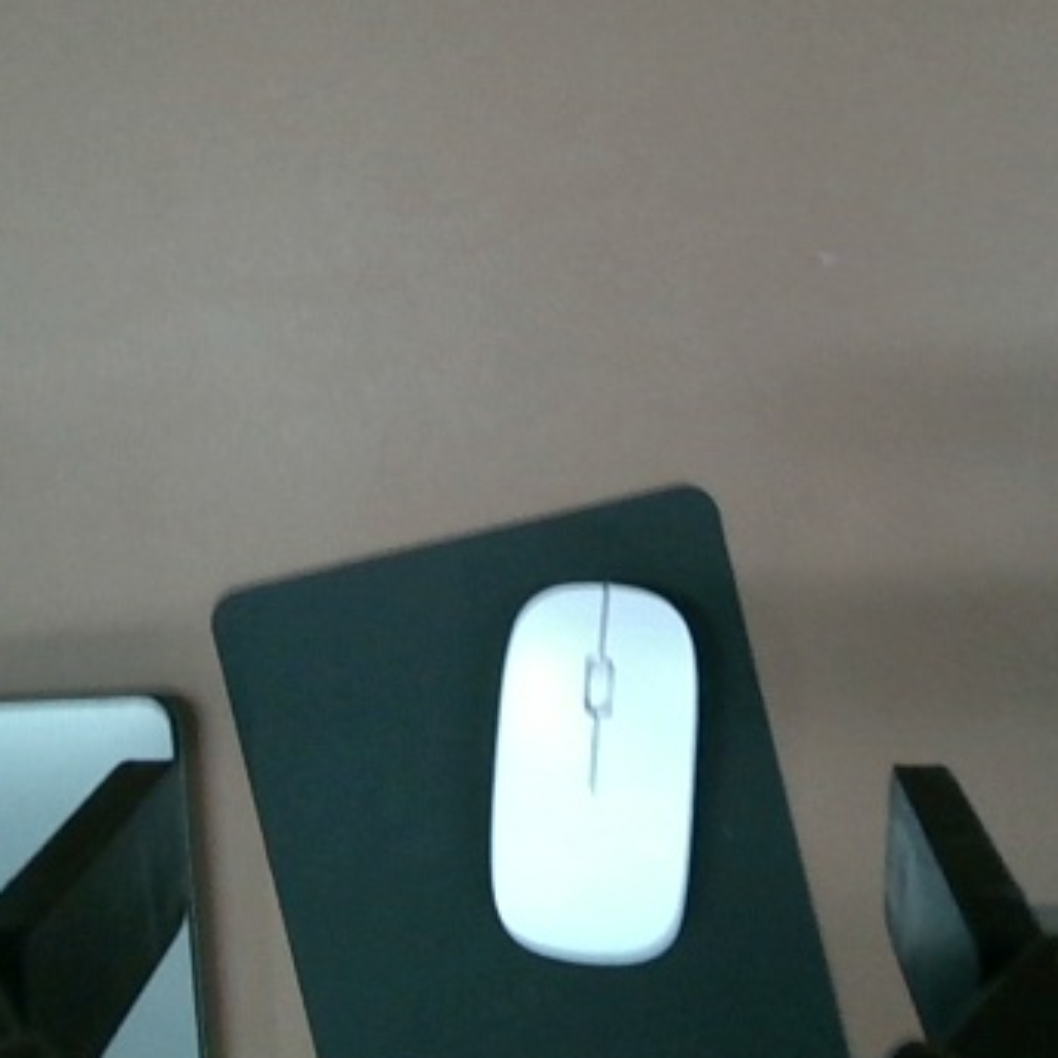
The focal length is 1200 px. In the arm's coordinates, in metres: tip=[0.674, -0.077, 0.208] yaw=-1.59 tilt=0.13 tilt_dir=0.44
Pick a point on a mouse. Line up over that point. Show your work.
Mouse: at (595, 700)
Where the gripper would land: (616, 603)
Error right in the picture ≈ -0.006 m
Error up in the picture ≈ -0.028 m
Picture right, in the arm's axes = (cos(yaw), sin(yaw)) = (cos(-1.59), sin(-1.59)) = (-0.019, -1.000)
Picture up, in the arm's axes = (-sin(yaw), cos(yaw)) = (1.000, -0.019)
Move = error right × picture right + error up × picture up = -0.006 × (-0.019, -1.000) + (-0.028) × (1.000, -0.019) = (-0.028, 0.007) m
Target = tip + move = (0.674, -0.077) + (-0.028, 0.007) = (0.646, -0.070) m
Length of the move = √((-0.028)² + 0.007²) = 0.029 m
Already lined up (within 0.02 m)? 0.029 ≥ 0.02, so no
